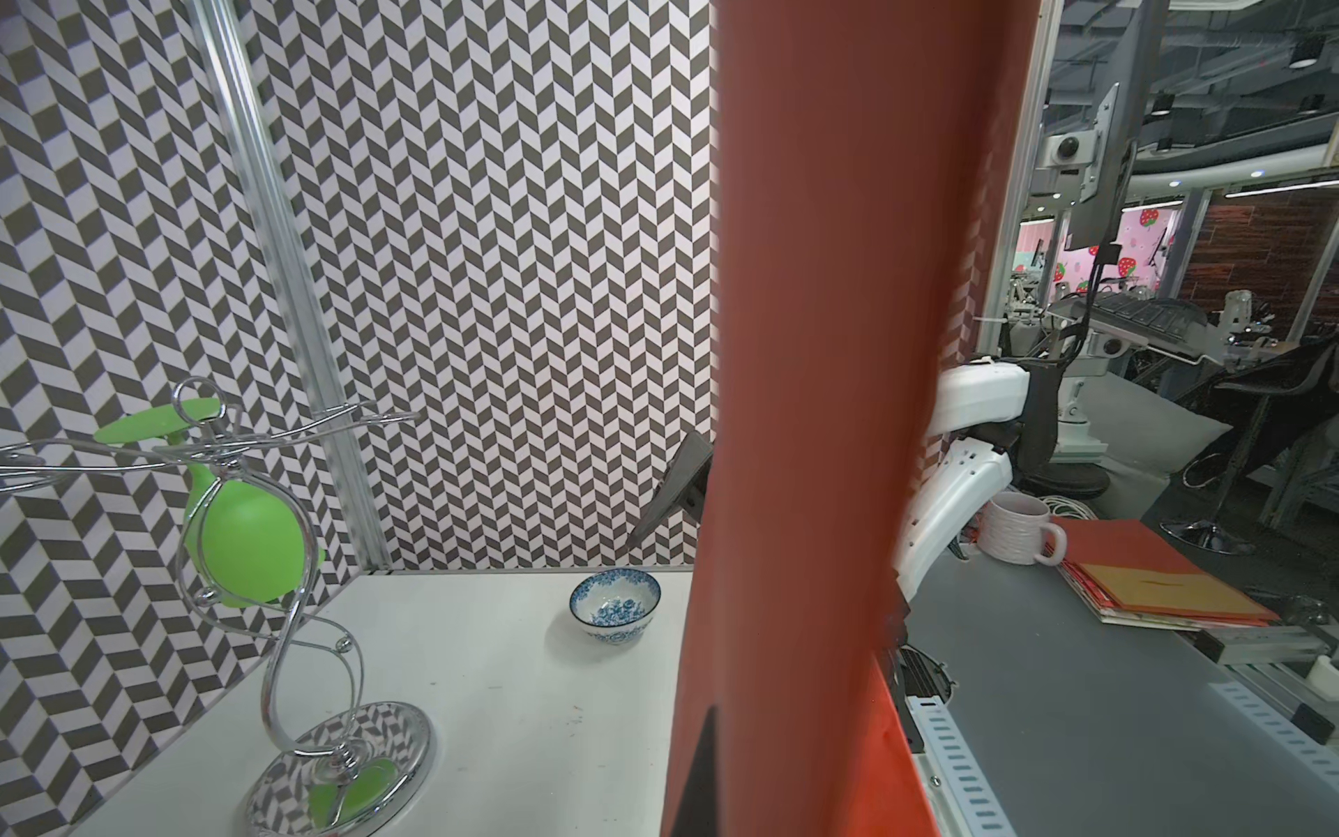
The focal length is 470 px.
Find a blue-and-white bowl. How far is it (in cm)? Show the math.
Pixel: (616, 600)
Opposite edges: (598, 639), (627, 568)
Span in pixels = √((627 - 598)² + (639 - 568)²) = 77 px
Physical span ≈ 10.8 cm
Depth = focal length · physical span / span in pixels = 470 · 10.8 / 77 = 65.9 cm
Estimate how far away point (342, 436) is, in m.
0.729
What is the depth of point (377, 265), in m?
0.672
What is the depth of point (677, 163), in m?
0.646
